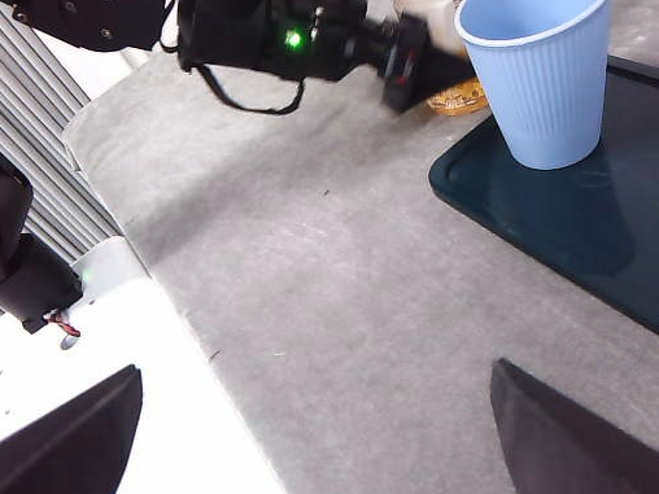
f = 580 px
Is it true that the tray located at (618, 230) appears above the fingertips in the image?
Yes.

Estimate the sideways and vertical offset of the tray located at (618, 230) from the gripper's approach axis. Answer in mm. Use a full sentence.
To center the tray located at (618, 230) on the tool axis, the gripper moves 166 millimetres to the right and 40 millimetres down.

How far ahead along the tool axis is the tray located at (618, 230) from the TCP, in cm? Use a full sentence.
The along-axis distance from the fingertips to the tray located at (618, 230) works out to 20.1 centimetres.

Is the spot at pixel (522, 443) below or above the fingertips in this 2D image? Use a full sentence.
The spot at pixel (522, 443) appears below the fingertips in the 2D image.

